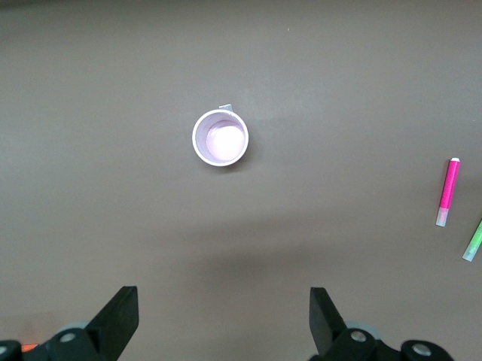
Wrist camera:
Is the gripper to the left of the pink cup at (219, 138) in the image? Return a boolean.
false

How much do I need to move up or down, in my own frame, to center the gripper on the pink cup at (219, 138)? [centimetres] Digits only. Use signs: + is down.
-11.3

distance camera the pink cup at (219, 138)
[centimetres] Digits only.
54.8

